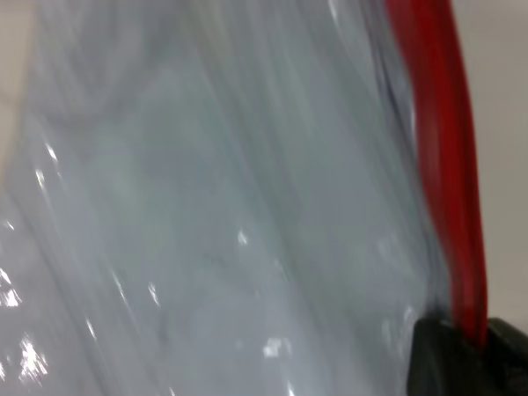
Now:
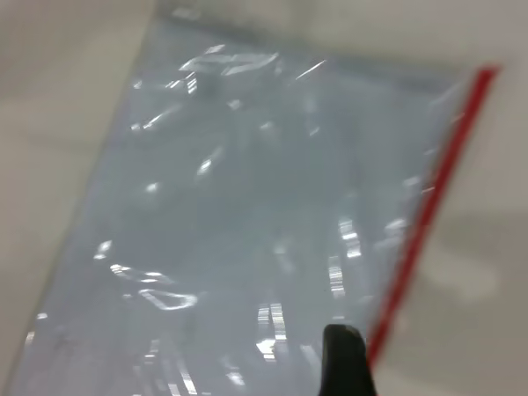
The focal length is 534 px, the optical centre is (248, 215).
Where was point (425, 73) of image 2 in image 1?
out of view
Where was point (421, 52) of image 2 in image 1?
out of view
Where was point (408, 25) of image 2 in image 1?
out of view
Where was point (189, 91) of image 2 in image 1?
out of view
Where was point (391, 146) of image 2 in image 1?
out of view
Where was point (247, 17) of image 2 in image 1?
out of view
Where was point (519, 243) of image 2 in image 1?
out of view
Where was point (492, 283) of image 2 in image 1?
out of view
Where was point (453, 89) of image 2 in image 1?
out of view
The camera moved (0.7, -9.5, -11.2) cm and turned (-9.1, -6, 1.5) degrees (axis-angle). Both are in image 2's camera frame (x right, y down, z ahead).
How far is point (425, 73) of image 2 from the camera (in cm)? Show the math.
Same point in image 1: out of view, so can't triangulate
Estimated depth ≈ 32.0 cm
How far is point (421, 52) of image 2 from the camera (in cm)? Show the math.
Same point in image 1: out of view, so can't triangulate
Estimated depth ≈ 32.1 cm
